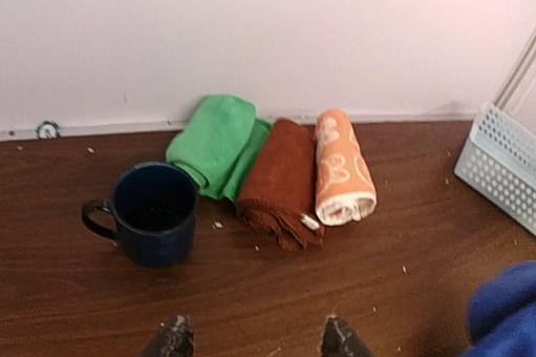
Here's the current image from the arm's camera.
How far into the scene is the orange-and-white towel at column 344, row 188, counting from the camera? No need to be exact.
400 mm.
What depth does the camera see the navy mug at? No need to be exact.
394 mm.
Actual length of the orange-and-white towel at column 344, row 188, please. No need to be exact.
143 mm.
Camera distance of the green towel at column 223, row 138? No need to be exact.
462 mm.
